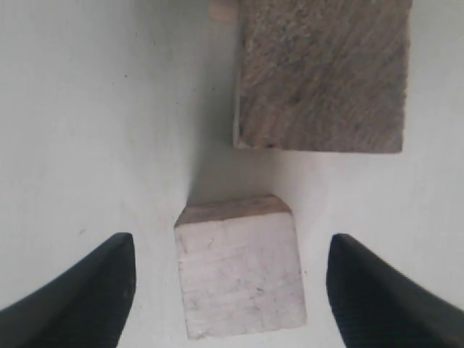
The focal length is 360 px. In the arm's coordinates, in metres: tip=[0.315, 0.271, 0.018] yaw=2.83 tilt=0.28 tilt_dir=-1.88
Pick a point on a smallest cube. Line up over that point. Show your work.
Smallest cube: pixel (240, 265)
Spot straight below the gripper: (229, 256)
Error right in the picture ≈ 0.004 m
Error up in the picture ≈ 0.002 m
Picture right, in the arm's axes = (cos(yaw), sin(yaw)) = (cos(2.83), sin(2.83)) = (-0.952, 0.307)
Picture up, in the arm's axes = (-sin(yaw), cos(yaw)) = (-0.307, -0.952)
Move = error right × picture right + error up × picture up = 0.004 × (-0.952, 0.307) + 0.002 × (-0.307, -0.952) = (-0.004, -0.001) m
Target = tip + move = (0.315, 0.271) + (-0.004, -0.001) = (0.311, 0.270) m
Distance to move = √((-0.004)² + (-0.001)²) = 0.004 m
Lined up before moving (within 0.02 m)? 0.004 < 0.02, so yes
